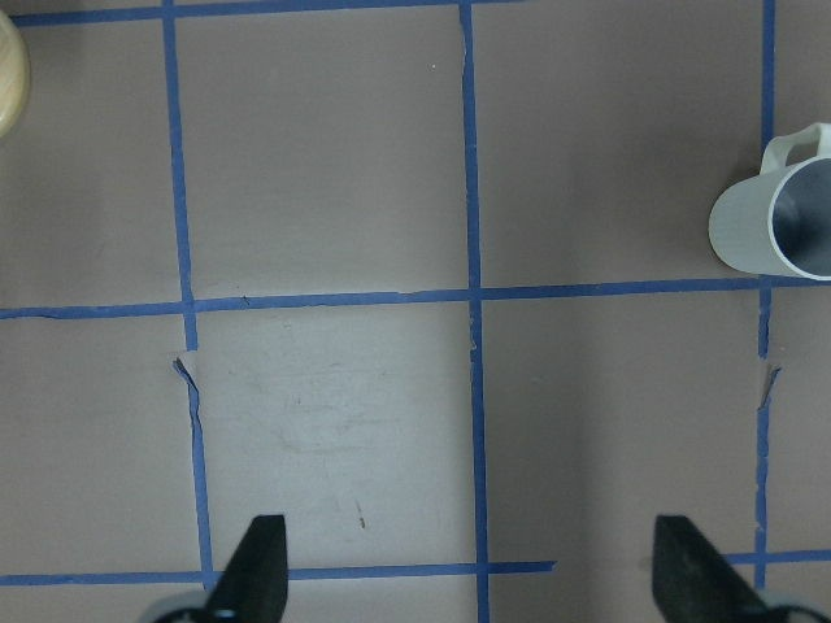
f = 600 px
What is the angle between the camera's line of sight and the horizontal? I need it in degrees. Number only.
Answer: 85
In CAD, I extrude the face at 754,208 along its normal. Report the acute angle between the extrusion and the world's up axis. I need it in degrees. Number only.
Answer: 88
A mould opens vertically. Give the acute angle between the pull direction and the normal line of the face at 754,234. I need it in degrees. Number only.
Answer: 88
